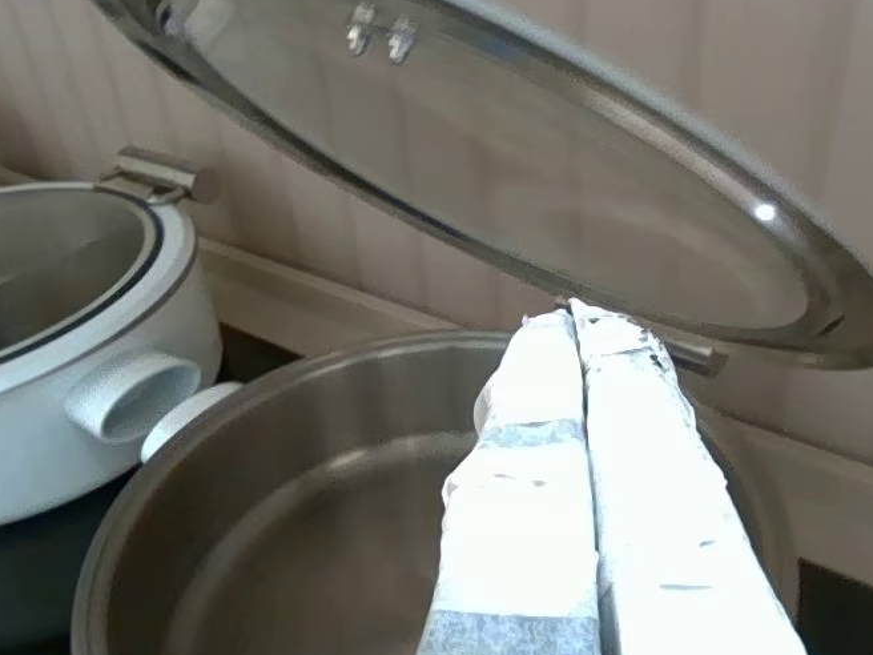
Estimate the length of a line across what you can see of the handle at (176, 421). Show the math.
Actual size ≈ 6.5 cm
Edge pixels: (140, 450), (227, 382)
Size in the image = √((227 - 140)² + (450 - 382)²) = 110 px
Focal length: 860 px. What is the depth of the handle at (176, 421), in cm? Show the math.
Depth = focal length · actual size / size in the image = 860 · 6.5 / 110 = 50.8 cm
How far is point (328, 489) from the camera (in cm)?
53.2
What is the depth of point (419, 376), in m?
0.54
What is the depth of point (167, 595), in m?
0.44
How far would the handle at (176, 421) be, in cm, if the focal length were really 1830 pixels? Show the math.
Depth = focal length · actual size / size in the image = 1830 · 6.5 / 110 = 108.1 cm
